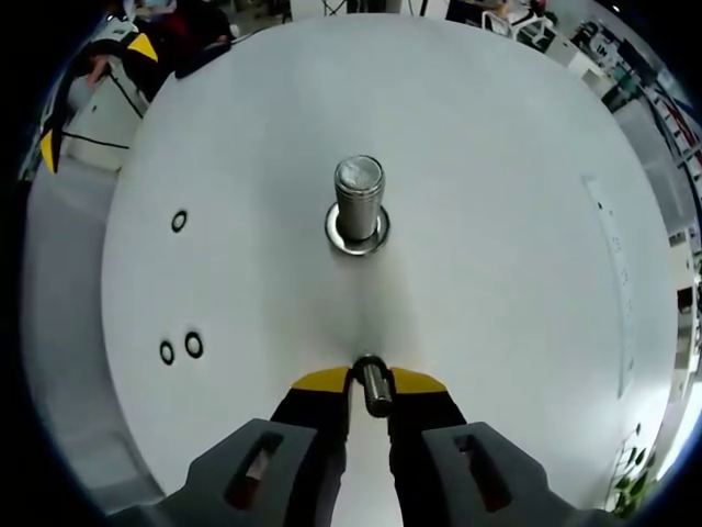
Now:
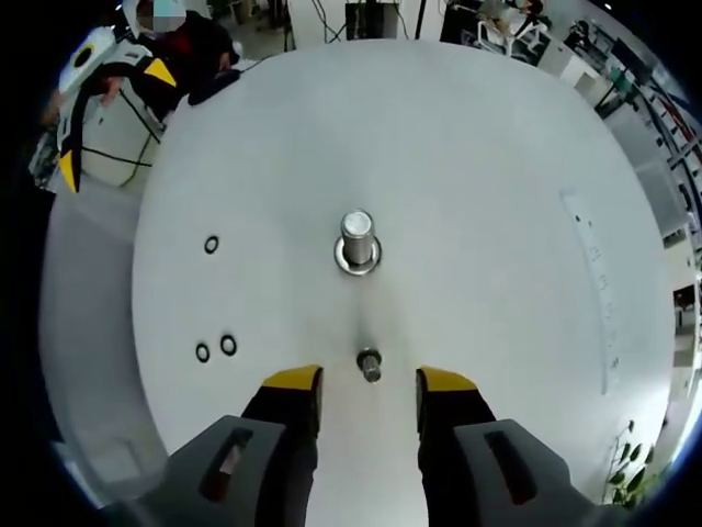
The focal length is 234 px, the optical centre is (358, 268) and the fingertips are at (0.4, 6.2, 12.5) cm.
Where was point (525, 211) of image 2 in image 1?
[545, 193]
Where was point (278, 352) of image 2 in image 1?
[252, 357]
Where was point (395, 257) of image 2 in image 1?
[403, 235]
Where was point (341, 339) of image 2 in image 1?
[333, 340]
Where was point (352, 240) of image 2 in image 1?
[354, 204]
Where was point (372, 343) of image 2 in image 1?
[374, 343]
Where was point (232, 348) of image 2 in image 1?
[198, 349]
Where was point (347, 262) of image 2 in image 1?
[342, 239]
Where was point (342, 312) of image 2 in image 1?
[335, 304]
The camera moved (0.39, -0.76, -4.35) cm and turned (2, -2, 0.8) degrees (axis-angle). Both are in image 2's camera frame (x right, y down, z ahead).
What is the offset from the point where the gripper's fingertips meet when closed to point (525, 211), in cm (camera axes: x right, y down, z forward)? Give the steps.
In image 1: (545, 193)
Lens distortion: too large to triangulate
Estimated depth ≈ 19.9 cm
Right of the camera ≈ 18.0 cm
Down from the camera ≈ -6.2 cm
From the fingertips = (right, down, depth) − fingertips = (18.0, -6.2, 19.9) − (0.4, 6.2, 12.5) = (17.6, -12.4, 7.4) cm
Between the fingers? no
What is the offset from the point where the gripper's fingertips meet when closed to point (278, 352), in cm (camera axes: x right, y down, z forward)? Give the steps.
In image 1: (252, 357)
Lens distortion: too large to triangulate
Estimated depth ≈ 17.2 cm
Right of the camera ≈ -6.5 cm
Down from the camera ≈ 6.8 cm
From the fingertips = (right, down, depth) − fingertips = (-6.5, 6.8, 17.2) − (0.4, 6.2, 12.5) = (-6.9, 0.6, 4.7) cm
Between the fingers? no
